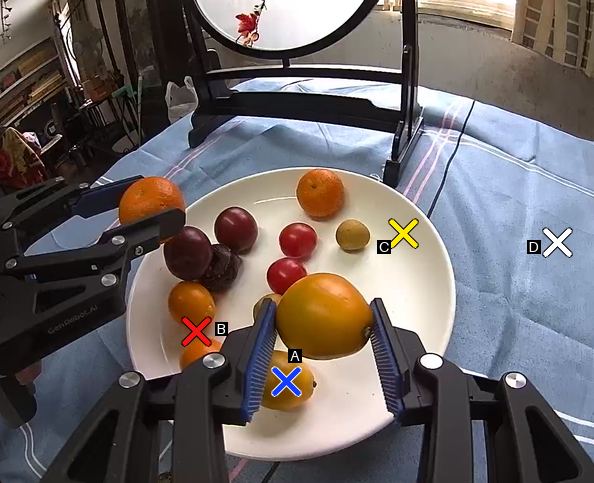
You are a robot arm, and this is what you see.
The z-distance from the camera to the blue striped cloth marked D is 8 inches.
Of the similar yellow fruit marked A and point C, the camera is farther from point C.
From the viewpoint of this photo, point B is 8 inches away.
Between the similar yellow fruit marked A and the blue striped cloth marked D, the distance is 11 inches.
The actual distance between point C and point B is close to 7 inches.
